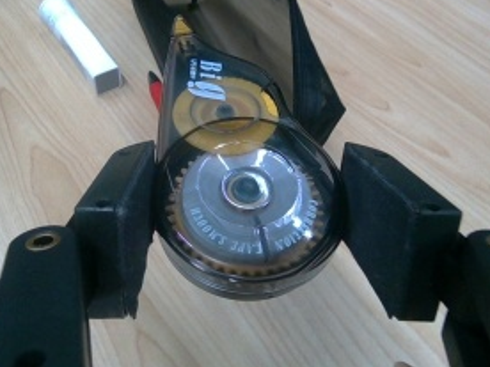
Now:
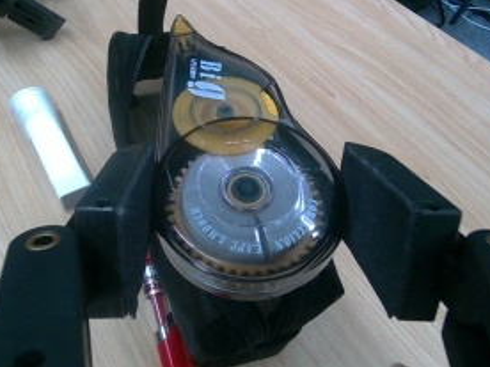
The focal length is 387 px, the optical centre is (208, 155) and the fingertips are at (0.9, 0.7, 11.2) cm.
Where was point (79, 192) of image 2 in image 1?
[109, 73]
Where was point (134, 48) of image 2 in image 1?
out of view
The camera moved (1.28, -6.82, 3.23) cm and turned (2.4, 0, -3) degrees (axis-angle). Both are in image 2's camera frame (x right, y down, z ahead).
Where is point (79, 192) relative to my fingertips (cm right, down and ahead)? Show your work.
Match in image 1: (109, 73)
Lens distortion: small
Without the rotation = (109, 73) rotated by (-2.4, 0, 3) degrees = (114, 85)
Disparity in y = 85 - 192 = -107 px
Pixels from centre = 85 - 155 = -70 px
Depth = (focal length * move down - pixels from centre * move ahead) / disparity = (387 * (-6.82) - (-70) * 3.23) / (-107) = (-2639.34 - (-226.1)) / (-107) = -2413.24 / (-107) = 22.6 cm
Right of the camera = (x - centre x) * depth / focal length = (79 - 208) * 22.6 / 387 = -7.5 cm
Down from the camera = (y - centre y) * depth / focal length = (192 - 155) * 22.6 / 387 = 2.2 cm
Offset = (right, down, depth) - fingertips = (-7.5, 2.2, 22.6) - (0.9, 0.7, 11.2) = (-8.4, 1.5, 11.4) cm
Would closing now pinch that exact spot? no
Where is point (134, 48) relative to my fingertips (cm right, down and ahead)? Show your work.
Match in image 1: out of view, so can't triangulate
Depth by eye ≈ 23.0 cm
Right of the camera = (x - centre x) * depth / focal length = (134 - 208) * 23.0 / 387 = -4.4 cm
Down from the camera = (y - centre y) * depth / focal length = (48 - 155) * 23.0 / 387 = -6.4 cm
Offset = (right, down, depth) - fingertips = (-4.4, -6.4, 23.0) - (0.9, 0.7, 11.2) = (-5.3, -7.1, 11.8) cm
Would closing now pinch that exact spot? no
